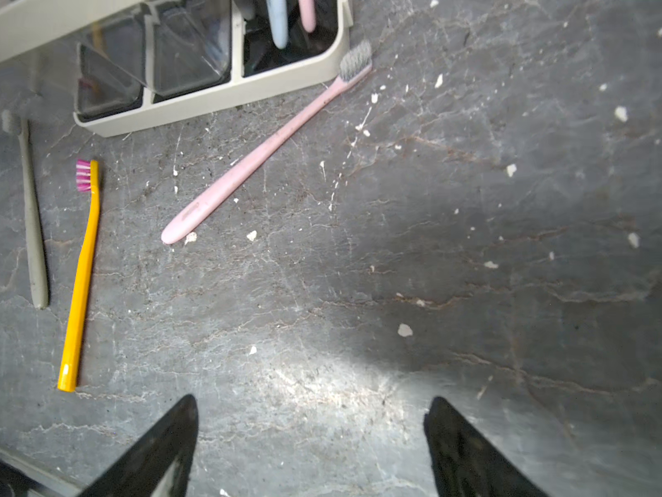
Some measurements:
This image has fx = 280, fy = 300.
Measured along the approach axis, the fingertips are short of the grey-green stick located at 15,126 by nine inches.
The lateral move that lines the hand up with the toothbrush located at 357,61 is one inch to the right.
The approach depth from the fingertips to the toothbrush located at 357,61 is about five inches.
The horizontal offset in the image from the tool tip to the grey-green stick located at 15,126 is twelve inches to the left.
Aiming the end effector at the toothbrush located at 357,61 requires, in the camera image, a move up.
